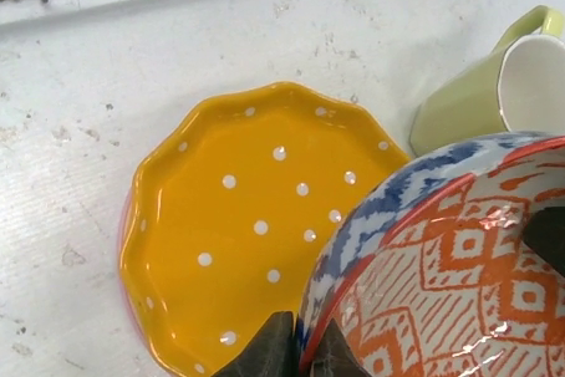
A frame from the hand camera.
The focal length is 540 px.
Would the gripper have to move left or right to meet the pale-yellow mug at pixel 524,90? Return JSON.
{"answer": "right"}
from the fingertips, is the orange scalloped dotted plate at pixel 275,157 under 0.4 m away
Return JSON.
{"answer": true}
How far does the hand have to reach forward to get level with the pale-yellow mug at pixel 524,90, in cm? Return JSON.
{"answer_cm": 23.5}
